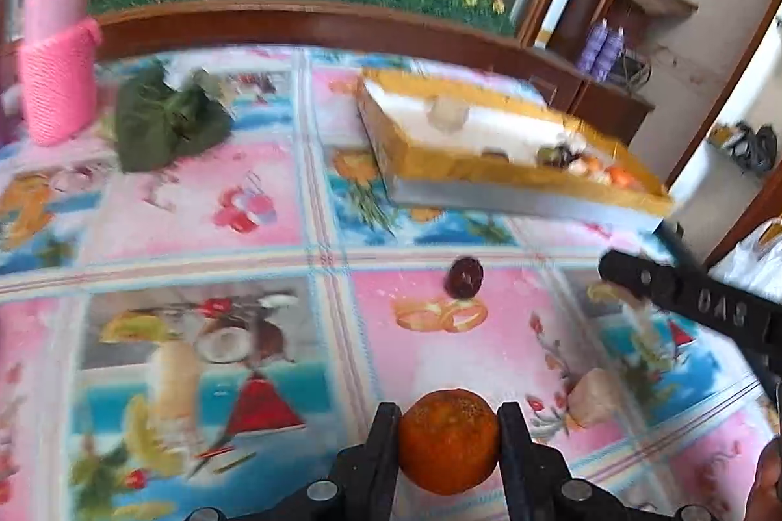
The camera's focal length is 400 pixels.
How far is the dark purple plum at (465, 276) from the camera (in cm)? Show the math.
Actual size ≈ 2.6 cm
Opposite edges: (454, 299), (475, 258)
Size in the image = √((475 − 454)² + (299 − 258)²) = 46 px
Depth = focal length × actual size / size in the image = 400 × 2.6 / 46 = 22.6 cm
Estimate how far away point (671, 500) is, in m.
0.179
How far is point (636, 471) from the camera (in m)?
0.186
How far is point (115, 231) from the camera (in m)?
0.172
